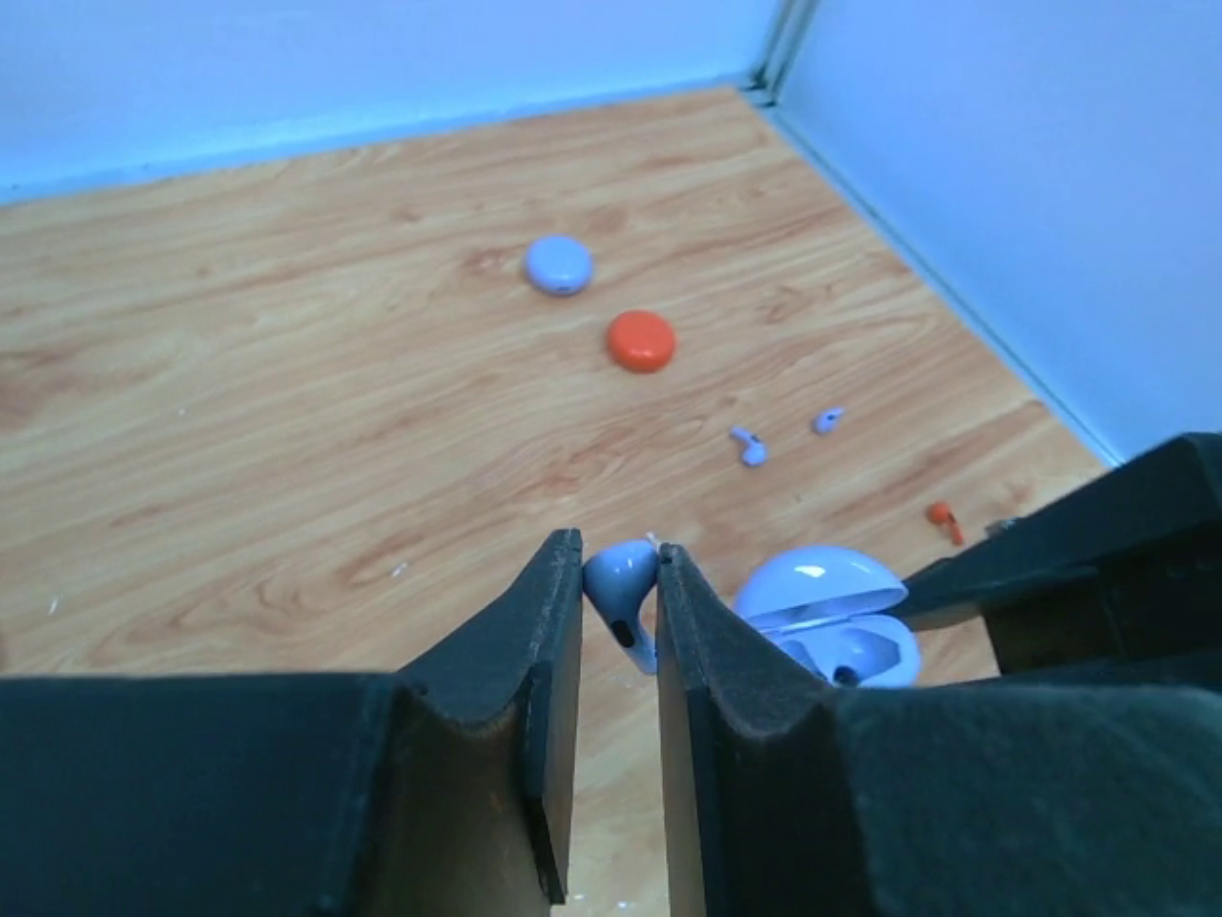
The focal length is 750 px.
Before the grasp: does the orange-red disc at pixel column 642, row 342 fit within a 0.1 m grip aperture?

yes

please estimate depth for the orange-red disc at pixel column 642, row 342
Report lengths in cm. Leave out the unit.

52.6

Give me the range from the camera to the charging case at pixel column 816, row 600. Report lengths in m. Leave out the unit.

0.188

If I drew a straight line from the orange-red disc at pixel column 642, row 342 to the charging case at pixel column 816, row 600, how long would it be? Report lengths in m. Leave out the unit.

0.360

